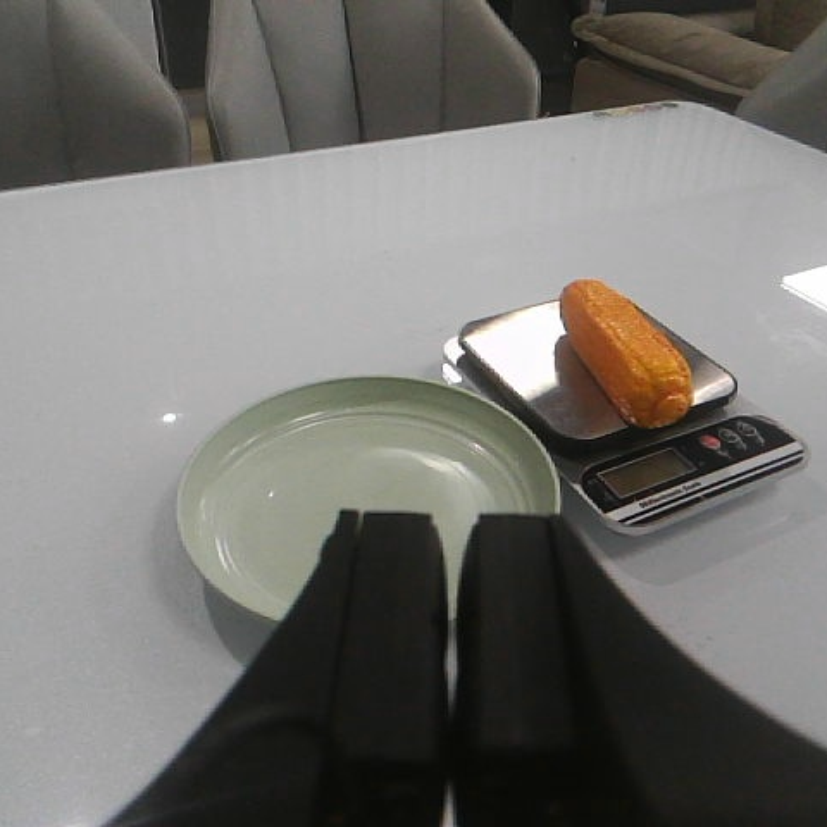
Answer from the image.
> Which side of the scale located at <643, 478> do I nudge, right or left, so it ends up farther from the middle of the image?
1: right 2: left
2
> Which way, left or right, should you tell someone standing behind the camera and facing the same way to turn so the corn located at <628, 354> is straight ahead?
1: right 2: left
1
